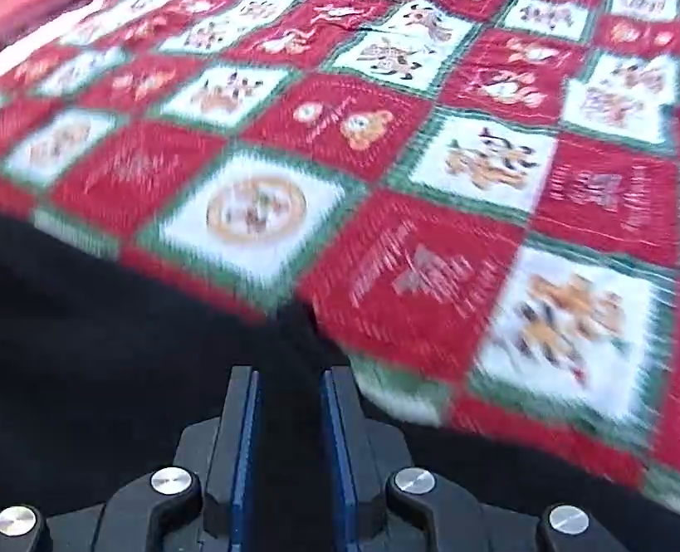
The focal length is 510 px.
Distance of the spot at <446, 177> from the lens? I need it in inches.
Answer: Depth: 10.9 inches.
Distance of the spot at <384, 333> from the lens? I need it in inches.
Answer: Depth: 8.5 inches.
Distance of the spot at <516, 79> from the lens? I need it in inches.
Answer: Depth: 13.5 inches.
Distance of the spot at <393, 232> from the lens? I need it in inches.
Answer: Depth: 10.0 inches.
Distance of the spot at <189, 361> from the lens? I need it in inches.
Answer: Depth: 7.5 inches.
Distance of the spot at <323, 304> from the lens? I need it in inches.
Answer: Depth: 9.0 inches.
